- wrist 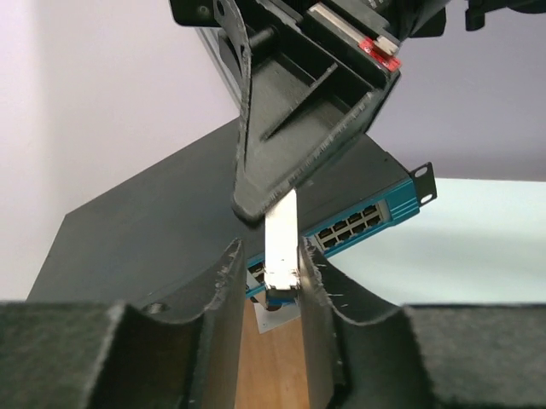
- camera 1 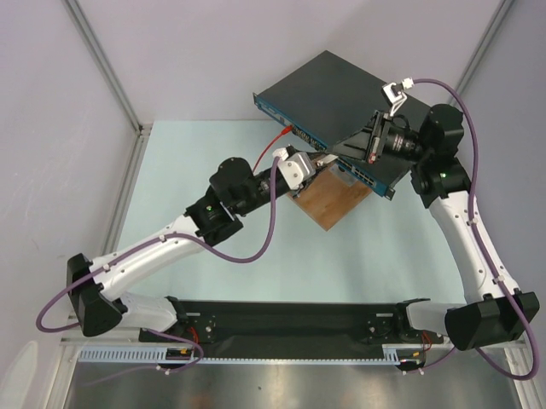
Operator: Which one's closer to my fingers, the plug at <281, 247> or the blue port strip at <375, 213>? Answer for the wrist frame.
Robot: The plug.
